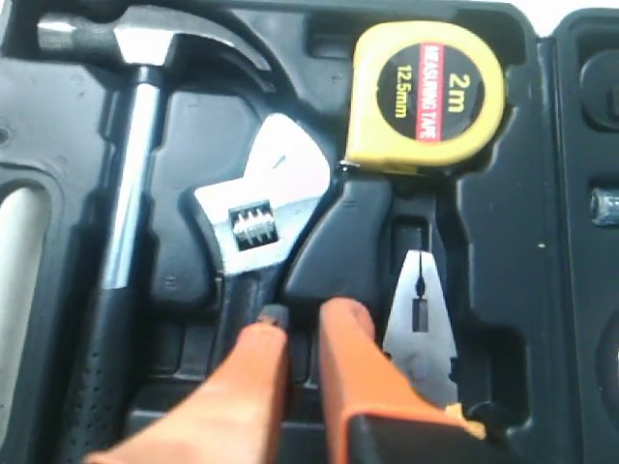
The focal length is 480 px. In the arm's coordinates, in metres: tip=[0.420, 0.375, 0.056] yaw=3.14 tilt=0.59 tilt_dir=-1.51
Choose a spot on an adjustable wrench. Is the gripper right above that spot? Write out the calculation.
Adjustable wrench: at (253, 226)
Where the gripper would land: (309, 336)
Gap right in the picture: about -0.020 m
Gap up in the picture: about 0.037 m
Picture right, in the arm's axes = (cos(yaw), sin(yaw)) = (cos(3.14), sin(3.14)) = (-1.000, 0.002)
Picture up, in the arm's axes = (-sin(yaw), cos(yaw)) = (-0.002, -1.000)
Move = gap right * picture right + gap up * picture up = -0.020 * (-1.000, 0.002) + 0.037 * (-0.002, -1.000) = (0.020, -0.037) m
Goal = tip + move = (0.420, 0.375) + (0.020, -0.037) = (0.440, 0.338) m
Length of the move = sqrt(0.020^2 + (-0.037)^2) = 0.042 m
Lined up (within 0.02 m)? 0.042 >= 0.02, so no
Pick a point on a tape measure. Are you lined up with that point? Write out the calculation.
Tape measure: at (430, 97)
Where the gripper would land: (309, 336)
Gap right in the picture: about 0.043 m
Gap up in the picture: about 0.084 m
Picture right, in the arm's axes = (cos(yaw), sin(yaw)) = (cos(3.14), sin(3.14)) = (-1.000, 0.002)
Picture up, in the arm's axes = (-sin(yaw), cos(yaw)) = (-0.002, -1.000)
Move = gap right * picture right + gap up * picture up = 0.043 * (-1.000, 0.002) + 0.084 * (-0.002, -1.000) = (-0.043, -0.084) m
Goal = tip + move = (0.420, 0.375) + (-0.043, -0.084) = (0.377, 0.291) m
Length of the move = sqrt((-0.043)^2 + (-0.084)^2) = 0.094 m
Lined up (within 0.02 m)? 0.094 >= 0.02, so no
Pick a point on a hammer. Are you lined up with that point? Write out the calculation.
Hammer: at (144, 173)
Where the gripper would land: (309, 336)
Gap right in the picture: about -0.059 m
Gap up in the picture: about 0.056 m
Picture right, in the arm's axes = (cos(yaw), sin(yaw)) = (cos(3.14), sin(3.14)) = (-1.000, 0.002)
Picture up, in the arm's axes = (-sin(yaw), cos(yaw)) = (-0.002, -1.000)
Move = gap right * picture right + gap up * picture up = -0.059 * (-1.000, 0.002) + 0.056 * (-0.002, -1.000) = (0.059, -0.056) m
Goal = tip + move = (0.420, 0.375) + (0.059, -0.056) = (0.479, 0.319) m
Length of the move = sqrt(0.059^2 + (-0.056)^2) = 0.081 m
Lined up (within 0.02 m)? 0.081 >= 0.02, so no
